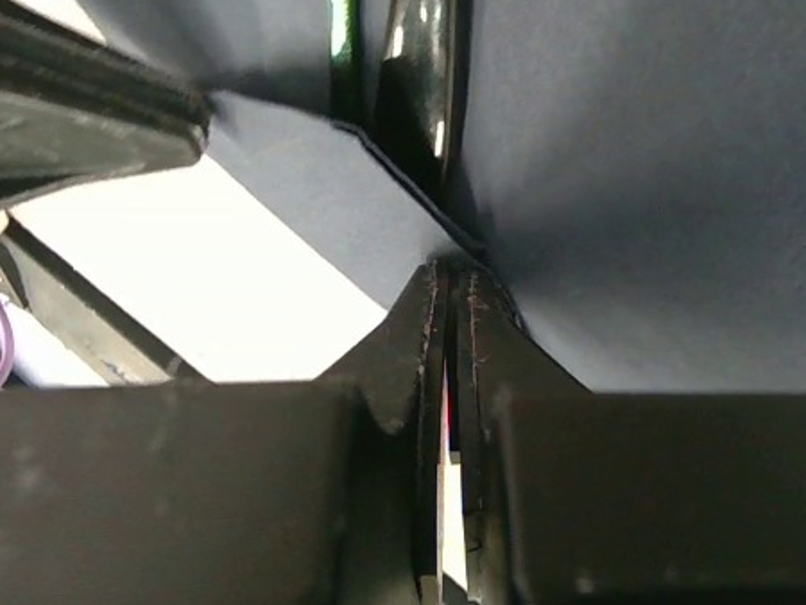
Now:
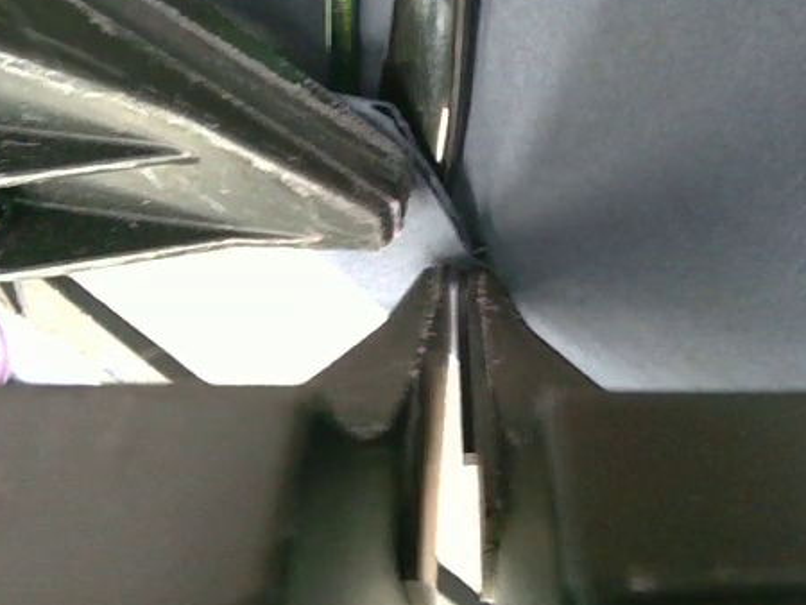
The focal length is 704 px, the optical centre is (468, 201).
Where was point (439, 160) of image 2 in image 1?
[438, 156]
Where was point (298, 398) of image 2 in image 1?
on the gripper
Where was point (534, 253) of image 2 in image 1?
[532, 251]
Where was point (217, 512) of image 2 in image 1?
on the gripper
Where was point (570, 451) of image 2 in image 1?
on the gripper
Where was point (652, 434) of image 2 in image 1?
on the gripper
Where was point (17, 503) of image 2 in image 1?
on the gripper
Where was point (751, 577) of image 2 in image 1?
on the gripper
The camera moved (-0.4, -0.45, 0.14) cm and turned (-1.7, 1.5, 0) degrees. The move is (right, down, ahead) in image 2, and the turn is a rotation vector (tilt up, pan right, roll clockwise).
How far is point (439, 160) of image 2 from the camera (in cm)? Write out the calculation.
In image 1: (438, 156)
Lens distortion: small
Corrected for the turn = (438, 156) rotated by (1.7, -1.5, 0) degrees = (419, 135)
Disparity in y = 135 - 160 = -25 px
Pixels from centre = 135 - 201 = -66 px
Depth = (focal length × move down - pixels from centre × move ahead) / disparity = (704 × (-0.45) - (-66) × 0.14) / (-25) = (-316.8 - (-9.24)) / (-25) = -307.56 / (-25) = 12.3 cm
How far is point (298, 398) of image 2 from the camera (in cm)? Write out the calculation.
In image 1: it moves with the camera, so can't triangulate
Depth ≈ 4.1 cm
